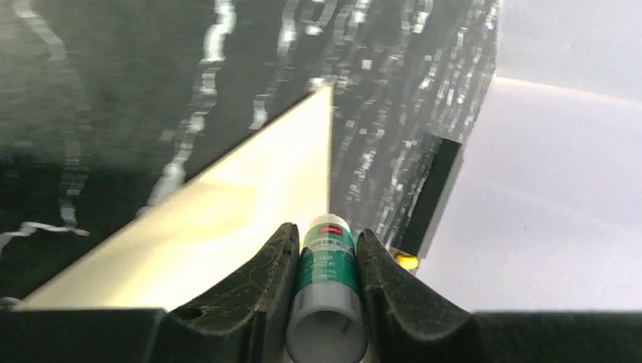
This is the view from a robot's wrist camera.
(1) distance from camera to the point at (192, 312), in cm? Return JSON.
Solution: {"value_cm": 7.5}
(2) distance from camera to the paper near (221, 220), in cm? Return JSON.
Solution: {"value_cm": 17.1}
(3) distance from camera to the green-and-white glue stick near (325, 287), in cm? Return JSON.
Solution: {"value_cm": 10.7}
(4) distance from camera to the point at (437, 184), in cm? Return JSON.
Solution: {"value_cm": 54.5}
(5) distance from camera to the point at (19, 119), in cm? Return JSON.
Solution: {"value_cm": 9.2}
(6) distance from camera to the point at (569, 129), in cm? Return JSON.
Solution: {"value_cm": 78.7}
